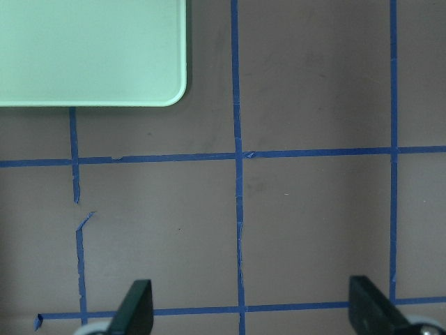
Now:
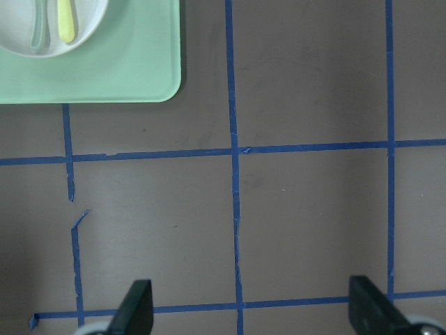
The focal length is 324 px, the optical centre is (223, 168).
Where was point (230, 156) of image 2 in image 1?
[234, 160]
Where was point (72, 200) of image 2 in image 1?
[77, 202]
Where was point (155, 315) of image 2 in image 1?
[156, 317]
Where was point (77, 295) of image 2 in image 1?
[81, 296]
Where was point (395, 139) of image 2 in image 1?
[398, 146]
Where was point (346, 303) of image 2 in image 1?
[347, 307]
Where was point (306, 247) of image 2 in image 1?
[309, 252]
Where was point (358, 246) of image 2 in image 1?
[360, 251]
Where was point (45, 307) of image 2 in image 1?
[49, 308]
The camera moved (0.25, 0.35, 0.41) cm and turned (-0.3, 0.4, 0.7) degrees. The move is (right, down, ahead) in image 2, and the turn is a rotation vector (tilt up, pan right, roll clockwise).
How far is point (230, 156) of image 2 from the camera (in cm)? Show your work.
In image 1: (234, 160)
Lens distortion: small
Without the rotation = (234, 160) rotated by (0.3, -0.4, -0.7) degrees = (232, 158)
Parallax in x = 232 − 230 = 2 px, too small to triangulate
Estimated depth ≈ 48.1 cm
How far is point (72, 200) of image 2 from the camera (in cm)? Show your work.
In image 1: (77, 202)
Lens distortion: small
Without the rotation = (77, 202) rotated by (0.3, -0.4, -0.7) degrees = (75, 202)
Parallax in x = 75 − 72 = 3 px, too small to triangulate
Estimated depth ≈ 47.9 cm
